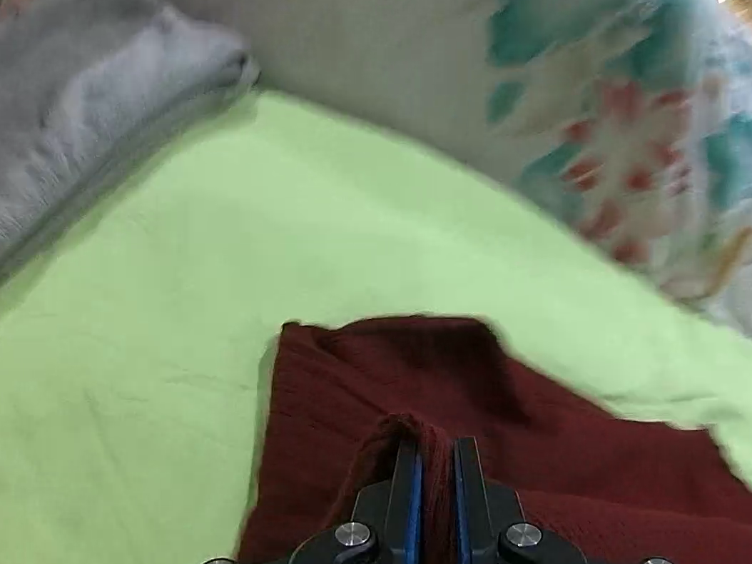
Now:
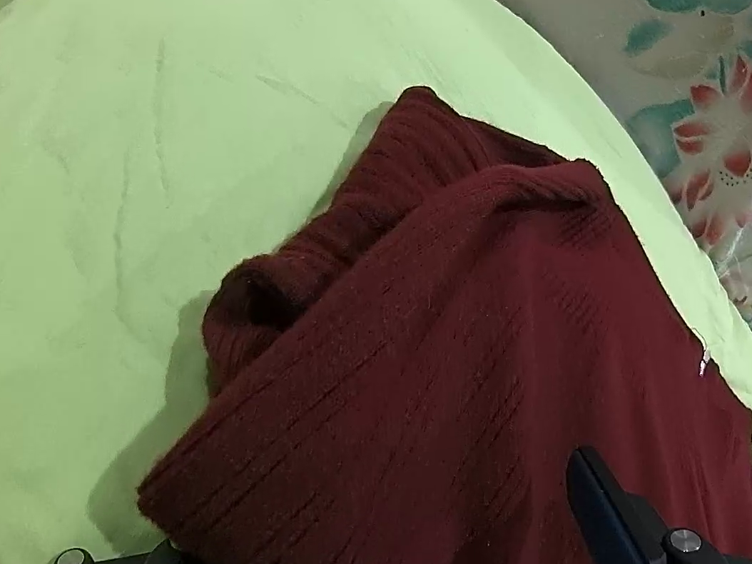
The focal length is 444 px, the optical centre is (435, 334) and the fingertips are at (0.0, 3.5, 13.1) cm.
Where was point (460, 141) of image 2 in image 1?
[339, 384]
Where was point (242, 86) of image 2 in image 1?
[159, 401]
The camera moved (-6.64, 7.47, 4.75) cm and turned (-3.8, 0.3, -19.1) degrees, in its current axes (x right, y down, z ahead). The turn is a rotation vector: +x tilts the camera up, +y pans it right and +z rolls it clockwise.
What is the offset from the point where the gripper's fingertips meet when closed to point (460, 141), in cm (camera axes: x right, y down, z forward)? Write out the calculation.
In image 1: (339, 384)
Lens distortion: too large to triangulate
Depth by eye ≈ 18.9 cm
Right of the camera ≈ 1.1 cm
Down from the camera ≈ -8.8 cm
From the fingertips = (right, down, depth) - fingertips = (1.1, -8.8, 18.9) - (0.0, 3.5, 13.1) = (1.1, -12.3, 5.8) cm
Would the fingertips close on that exact spot? no
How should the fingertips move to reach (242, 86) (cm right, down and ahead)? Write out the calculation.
In image 1: (159, 401)
Lens distortion: too large to triangulate
Depth by eye ≈ 14.5 cm
Right of the camera ≈ -7.7 cm
Down from the camera ≈ -9.9 cm
From the fingertips = (right, down, depth) - fingertips = (-7.7, -9.9, 14.5) - (0.0, 3.5, 13.1) = (-7.7, -13.4, 1.4) cm
Would the fingertips close on that exact spot? no
